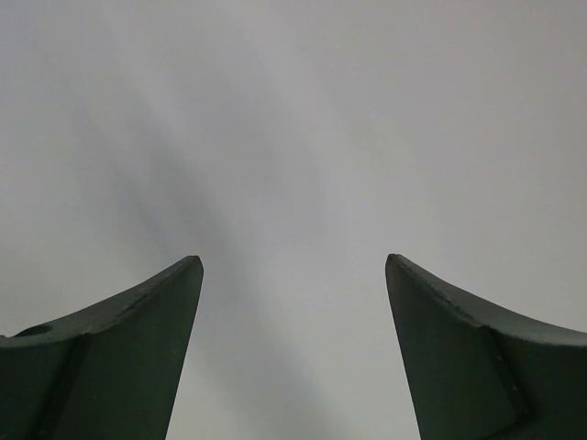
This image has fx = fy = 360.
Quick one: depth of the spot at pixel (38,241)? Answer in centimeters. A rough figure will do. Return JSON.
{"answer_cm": 30}
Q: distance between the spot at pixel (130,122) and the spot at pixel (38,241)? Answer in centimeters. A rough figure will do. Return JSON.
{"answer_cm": 13}
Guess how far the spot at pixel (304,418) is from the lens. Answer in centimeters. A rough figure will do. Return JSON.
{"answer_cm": 32}
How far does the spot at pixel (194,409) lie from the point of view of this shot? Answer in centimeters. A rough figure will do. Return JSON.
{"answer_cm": 32}
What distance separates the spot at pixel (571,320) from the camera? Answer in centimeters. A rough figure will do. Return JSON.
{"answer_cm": 30}
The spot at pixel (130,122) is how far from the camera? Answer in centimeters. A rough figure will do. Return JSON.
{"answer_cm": 28}
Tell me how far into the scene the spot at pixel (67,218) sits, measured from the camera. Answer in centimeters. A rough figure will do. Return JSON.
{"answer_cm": 29}
